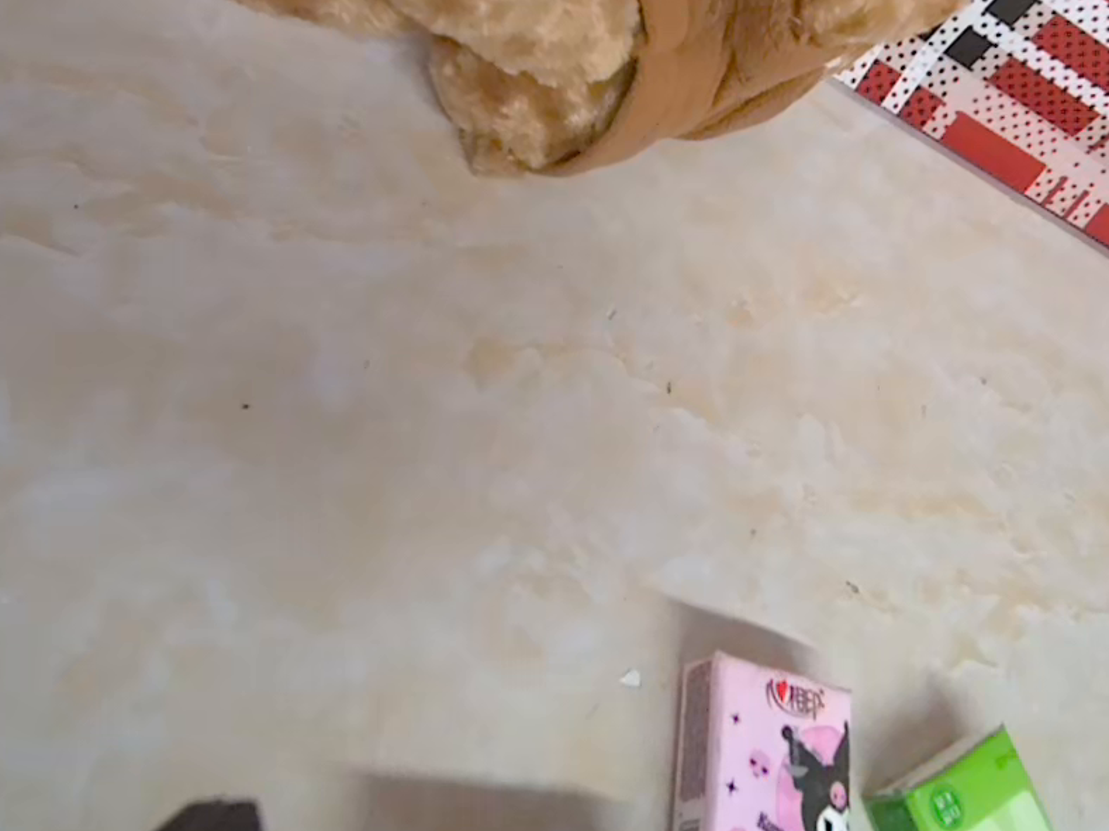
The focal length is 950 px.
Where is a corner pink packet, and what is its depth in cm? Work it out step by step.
Position in the image: (760, 757)
Edges: (674, 803), (850, 817)
Apparent size = sqrt((850 - 674)**2 + (817 - 803)**2) = 177 px
Real size ~ 5.4 cm
Distance from the camera = focal length * real size / apparent size = 950 * 5.4 / 177 = 29.0 cm
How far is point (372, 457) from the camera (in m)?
0.295
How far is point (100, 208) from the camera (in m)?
0.291
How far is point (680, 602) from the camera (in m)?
0.323
